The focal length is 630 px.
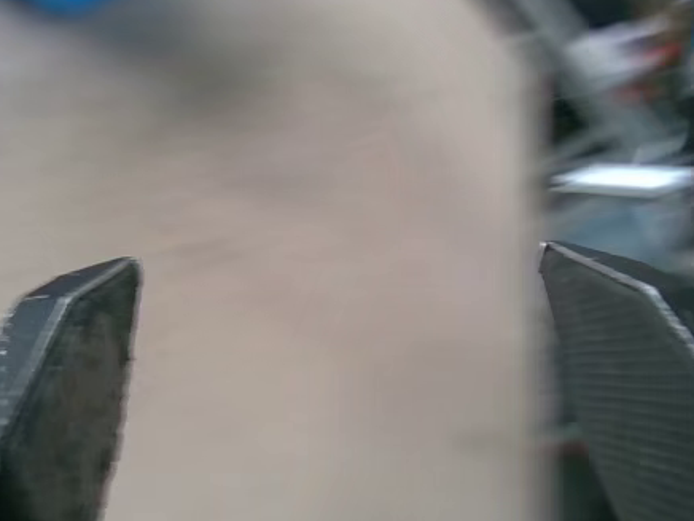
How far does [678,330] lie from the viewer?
7.1 centimetres

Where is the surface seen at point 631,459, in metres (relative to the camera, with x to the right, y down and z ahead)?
(0.034, 0.024, 0.078)

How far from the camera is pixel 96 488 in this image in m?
0.078

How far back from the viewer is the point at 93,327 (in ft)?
0.251

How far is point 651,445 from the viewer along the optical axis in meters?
0.075

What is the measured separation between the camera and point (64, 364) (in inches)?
2.65

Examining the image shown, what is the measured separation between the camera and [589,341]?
89 millimetres

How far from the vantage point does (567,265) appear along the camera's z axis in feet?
0.320

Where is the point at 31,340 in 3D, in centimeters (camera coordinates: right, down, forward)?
(-3.4, 0.9, 6.5)

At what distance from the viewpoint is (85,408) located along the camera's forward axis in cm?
7.3

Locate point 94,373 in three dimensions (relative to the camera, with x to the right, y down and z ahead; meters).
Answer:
(-0.032, 0.014, 0.077)

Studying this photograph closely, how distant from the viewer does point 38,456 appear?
0.061 meters
